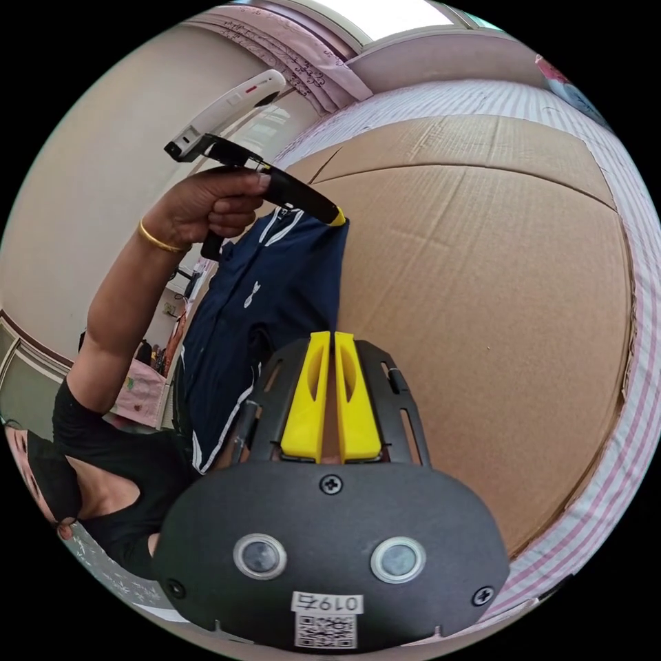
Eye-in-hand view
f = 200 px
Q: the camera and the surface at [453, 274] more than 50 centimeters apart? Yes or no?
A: no
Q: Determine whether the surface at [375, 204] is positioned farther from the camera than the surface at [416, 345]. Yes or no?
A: yes
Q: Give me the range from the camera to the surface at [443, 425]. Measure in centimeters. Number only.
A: 18.5
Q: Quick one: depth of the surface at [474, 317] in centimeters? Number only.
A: 20.1
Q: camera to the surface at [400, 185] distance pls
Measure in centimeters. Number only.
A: 36.1
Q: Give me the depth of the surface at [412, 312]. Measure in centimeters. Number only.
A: 25.5
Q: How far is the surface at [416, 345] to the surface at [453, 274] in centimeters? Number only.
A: 11.5
